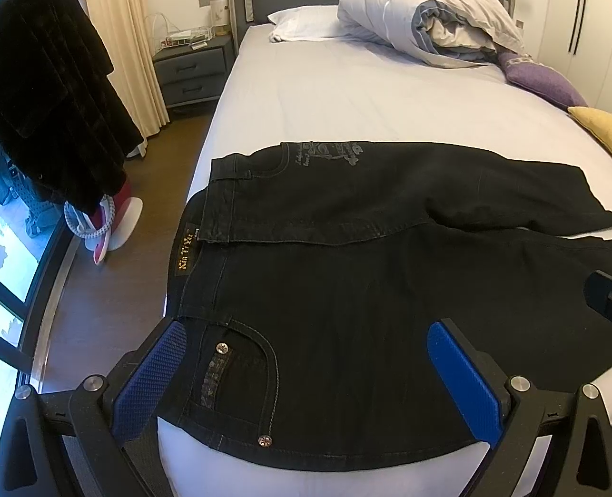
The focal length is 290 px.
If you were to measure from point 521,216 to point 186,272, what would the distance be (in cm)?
48.1

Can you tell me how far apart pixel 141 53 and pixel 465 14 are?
1.73 metres

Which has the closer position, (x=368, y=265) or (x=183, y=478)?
(x=183, y=478)

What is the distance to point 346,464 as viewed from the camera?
0.20 metres

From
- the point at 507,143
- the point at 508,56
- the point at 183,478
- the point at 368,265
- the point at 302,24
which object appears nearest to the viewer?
the point at 183,478

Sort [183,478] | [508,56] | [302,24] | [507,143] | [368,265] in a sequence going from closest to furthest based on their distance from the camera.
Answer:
[183,478]
[368,265]
[507,143]
[508,56]
[302,24]

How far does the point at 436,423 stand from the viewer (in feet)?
0.69

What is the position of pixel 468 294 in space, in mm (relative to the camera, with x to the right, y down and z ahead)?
(183, 53, 291)

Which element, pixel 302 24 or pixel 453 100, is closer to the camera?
pixel 453 100

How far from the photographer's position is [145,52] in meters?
1.29

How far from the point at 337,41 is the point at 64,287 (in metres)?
1.68

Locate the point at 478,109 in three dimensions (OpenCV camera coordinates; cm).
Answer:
(46.7, -37.6, 62.8)

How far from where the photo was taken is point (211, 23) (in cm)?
147.9

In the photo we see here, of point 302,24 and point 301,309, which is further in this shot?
point 302,24

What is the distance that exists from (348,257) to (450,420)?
20.7 centimetres

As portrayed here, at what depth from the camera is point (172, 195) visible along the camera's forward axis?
129.2 centimetres

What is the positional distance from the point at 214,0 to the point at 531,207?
2.10 meters

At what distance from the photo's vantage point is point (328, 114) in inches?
22.41

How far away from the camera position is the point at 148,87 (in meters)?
1.43

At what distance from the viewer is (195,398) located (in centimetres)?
22.7

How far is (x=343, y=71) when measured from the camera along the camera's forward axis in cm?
76.2

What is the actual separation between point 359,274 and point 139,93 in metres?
1.80

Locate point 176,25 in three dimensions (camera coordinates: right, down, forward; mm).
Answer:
(-910, -1553, 1452)
